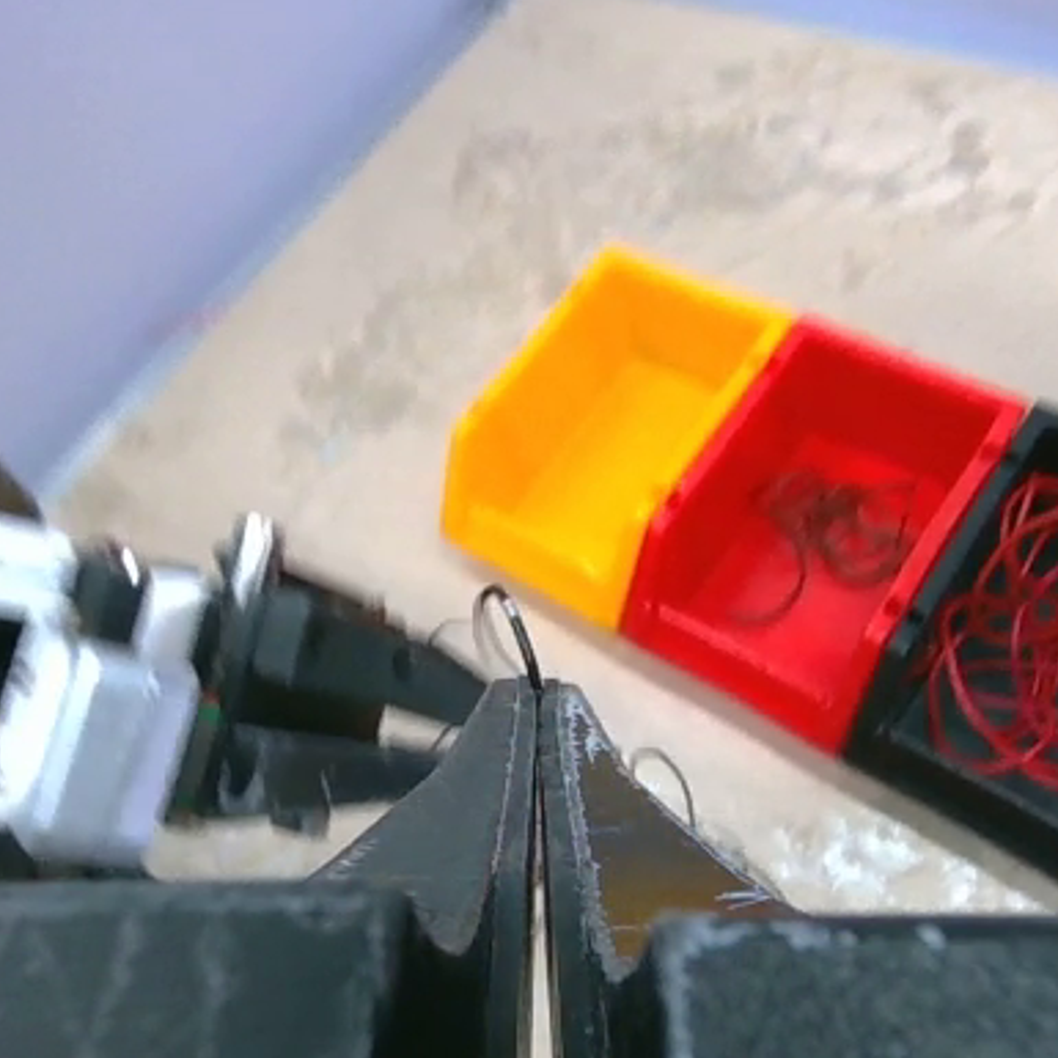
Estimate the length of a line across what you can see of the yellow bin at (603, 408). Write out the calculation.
Physical span ≈ 18.1 cm
Edges: (509, 572), (681, 275)
Span in the image = √((681 - 509)² + (572 - 275)²) = 343 px
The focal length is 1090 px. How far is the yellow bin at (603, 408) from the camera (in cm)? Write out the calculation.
Distance from the camera = focal length × physical span / span in the image = 1090 × 18.1 / 343 = 57.5 cm
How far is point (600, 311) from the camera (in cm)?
59.9
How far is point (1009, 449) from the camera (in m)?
0.478
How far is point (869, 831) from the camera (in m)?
0.490
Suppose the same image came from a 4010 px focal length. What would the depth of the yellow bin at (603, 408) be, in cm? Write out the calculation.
Distance from the camera = focal length × physical span / span in the image = 4010 × 18.1 / 343 = 211.6 cm
